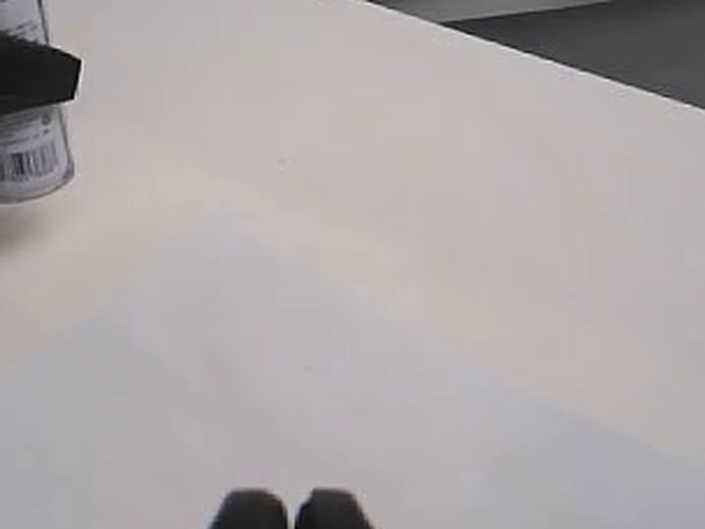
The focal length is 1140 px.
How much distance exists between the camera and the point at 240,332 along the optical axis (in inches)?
21.74

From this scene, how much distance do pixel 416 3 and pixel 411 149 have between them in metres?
0.54

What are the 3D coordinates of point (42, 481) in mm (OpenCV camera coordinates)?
(-130, 91, 470)

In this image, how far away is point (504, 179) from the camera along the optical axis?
0.67 m

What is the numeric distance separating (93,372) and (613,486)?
9.34 inches

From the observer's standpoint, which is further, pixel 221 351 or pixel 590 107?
pixel 590 107

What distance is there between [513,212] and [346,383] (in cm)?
17.4

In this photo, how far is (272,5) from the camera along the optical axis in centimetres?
87.3

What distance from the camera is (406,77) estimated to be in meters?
0.78

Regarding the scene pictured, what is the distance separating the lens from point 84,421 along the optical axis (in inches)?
19.69

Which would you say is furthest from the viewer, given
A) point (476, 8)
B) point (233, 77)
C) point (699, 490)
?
point (476, 8)

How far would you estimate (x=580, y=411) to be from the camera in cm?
51.2

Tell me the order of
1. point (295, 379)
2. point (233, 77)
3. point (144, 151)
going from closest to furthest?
1. point (295, 379)
2. point (144, 151)
3. point (233, 77)

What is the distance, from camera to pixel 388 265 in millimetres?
601

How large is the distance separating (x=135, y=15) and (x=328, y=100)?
20.0 centimetres

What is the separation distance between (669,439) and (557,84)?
0.33m

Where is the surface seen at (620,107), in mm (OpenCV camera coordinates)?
(167, -98, 737)

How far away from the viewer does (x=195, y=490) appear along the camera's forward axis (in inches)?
18.40

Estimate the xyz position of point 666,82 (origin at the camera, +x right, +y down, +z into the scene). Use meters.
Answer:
(0.281, -0.163, 1.063)

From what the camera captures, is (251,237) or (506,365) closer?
(506,365)

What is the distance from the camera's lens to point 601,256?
609 millimetres

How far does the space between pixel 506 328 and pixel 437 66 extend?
0.28 meters

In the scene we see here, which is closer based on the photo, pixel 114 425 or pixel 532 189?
pixel 114 425
